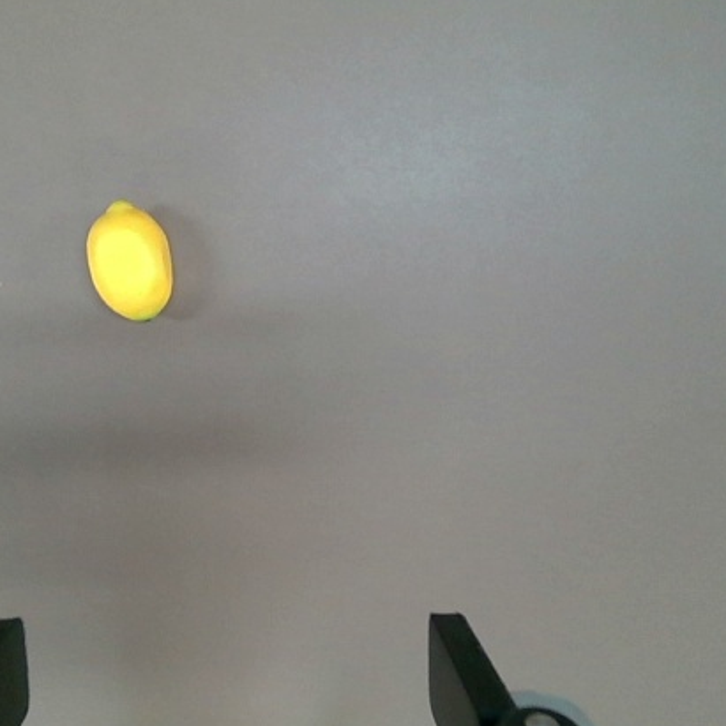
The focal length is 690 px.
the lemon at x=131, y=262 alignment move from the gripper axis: Left by 9 centimeters, up by 11 centimeters.
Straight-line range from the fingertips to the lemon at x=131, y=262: 38 centimeters.
